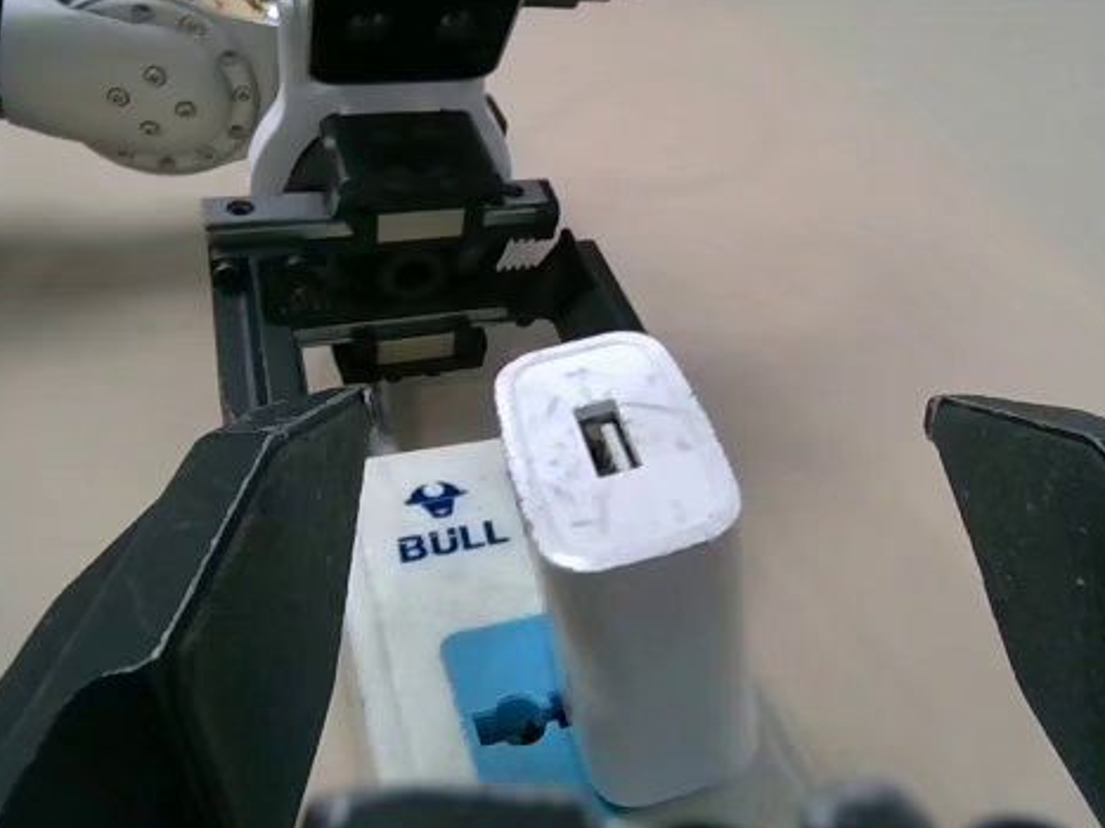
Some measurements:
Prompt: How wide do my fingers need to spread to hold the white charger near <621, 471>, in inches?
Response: About 0.9in.

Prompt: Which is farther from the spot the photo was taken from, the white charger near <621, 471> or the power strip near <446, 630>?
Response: Looks like the power strip.

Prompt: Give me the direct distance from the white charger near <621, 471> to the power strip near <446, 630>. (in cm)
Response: About 5.3cm.

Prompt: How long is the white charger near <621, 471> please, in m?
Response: About 0.060m, I think.

